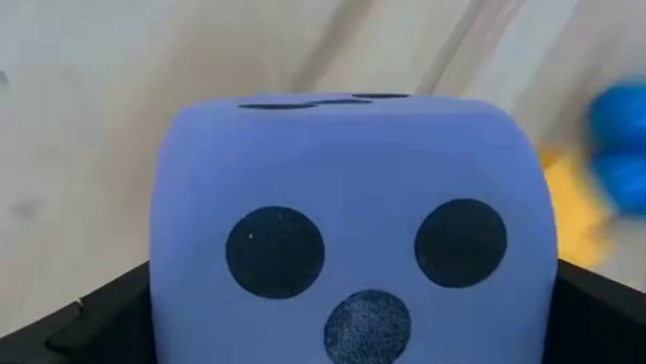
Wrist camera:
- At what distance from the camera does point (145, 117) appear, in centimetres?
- around 16.0 cm
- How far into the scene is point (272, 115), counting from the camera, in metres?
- around 0.074 m
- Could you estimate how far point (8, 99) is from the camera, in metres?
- around 0.148 m
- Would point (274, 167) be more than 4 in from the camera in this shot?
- no
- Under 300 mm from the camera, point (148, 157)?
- yes
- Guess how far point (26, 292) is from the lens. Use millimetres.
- around 161 mm
